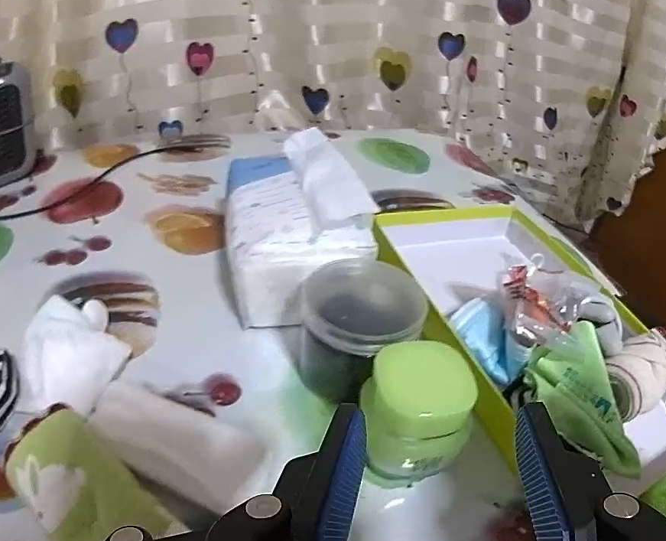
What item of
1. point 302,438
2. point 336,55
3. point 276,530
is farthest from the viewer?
point 336,55

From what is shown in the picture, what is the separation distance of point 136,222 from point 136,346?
6.11 inches

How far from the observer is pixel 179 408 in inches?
9.18

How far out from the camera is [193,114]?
2.110 ft

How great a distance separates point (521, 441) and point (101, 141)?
0.68m

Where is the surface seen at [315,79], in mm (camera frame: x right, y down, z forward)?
(-37, -294, 691)

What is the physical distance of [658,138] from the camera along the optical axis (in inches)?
32.29

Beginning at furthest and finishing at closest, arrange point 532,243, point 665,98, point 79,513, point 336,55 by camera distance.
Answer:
point 665,98, point 336,55, point 532,243, point 79,513

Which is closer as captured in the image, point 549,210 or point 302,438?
point 302,438

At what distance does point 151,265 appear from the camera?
35.7cm

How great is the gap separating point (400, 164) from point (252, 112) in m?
0.29

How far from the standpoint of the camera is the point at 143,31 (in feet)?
1.79

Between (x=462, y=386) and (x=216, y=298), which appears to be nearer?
(x=462, y=386)

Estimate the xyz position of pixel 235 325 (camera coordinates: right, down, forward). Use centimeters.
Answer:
(-6.7, 3.6, 31.5)

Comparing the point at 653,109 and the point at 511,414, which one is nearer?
the point at 511,414

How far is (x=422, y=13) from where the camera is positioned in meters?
0.65

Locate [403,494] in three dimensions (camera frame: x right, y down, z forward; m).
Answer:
(0.033, 0.117, 0.225)

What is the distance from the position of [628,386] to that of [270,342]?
22.7 centimetres

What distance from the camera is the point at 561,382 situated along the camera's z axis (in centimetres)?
23.8

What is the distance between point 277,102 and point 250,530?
714 mm

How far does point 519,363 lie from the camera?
0.27 meters

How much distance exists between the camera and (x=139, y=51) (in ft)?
1.83

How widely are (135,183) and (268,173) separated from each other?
0.20 m
